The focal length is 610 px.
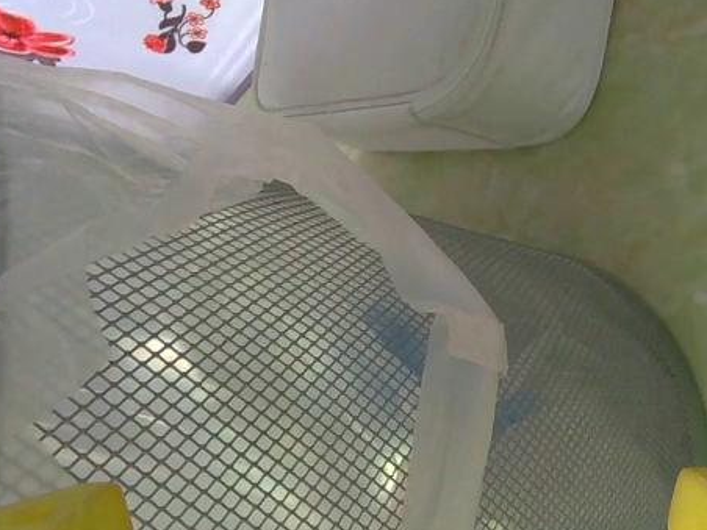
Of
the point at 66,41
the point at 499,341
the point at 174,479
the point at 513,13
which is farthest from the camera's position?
the point at 66,41

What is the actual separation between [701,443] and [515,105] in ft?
0.598

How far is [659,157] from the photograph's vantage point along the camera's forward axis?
29.2cm

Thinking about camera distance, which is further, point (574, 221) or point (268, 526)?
point (574, 221)

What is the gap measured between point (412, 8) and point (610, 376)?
8.30 inches

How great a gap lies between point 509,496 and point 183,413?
0.110 m

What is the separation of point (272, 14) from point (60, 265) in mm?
392

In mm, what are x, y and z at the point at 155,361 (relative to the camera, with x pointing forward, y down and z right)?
(118, 18, -37)

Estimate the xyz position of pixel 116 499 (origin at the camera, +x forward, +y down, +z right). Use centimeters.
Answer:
(9.2, 3.5, -3.5)

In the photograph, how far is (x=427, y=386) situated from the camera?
0.140m

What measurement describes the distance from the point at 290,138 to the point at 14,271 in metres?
0.073

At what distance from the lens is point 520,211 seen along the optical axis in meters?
0.365

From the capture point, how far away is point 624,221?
0.305 metres

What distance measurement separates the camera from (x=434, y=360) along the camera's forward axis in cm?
14.1

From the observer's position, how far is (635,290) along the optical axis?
0.974ft

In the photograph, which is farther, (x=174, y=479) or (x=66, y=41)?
(x=66, y=41)

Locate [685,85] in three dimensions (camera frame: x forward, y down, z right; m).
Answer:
(0.284, -0.087, 0.160)

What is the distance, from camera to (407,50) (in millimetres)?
321

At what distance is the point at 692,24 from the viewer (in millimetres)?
283

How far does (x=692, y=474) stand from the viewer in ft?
0.276

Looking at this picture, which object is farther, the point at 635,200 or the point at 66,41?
the point at 66,41

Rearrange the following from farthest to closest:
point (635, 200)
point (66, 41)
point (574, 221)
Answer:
point (66, 41) > point (574, 221) > point (635, 200)
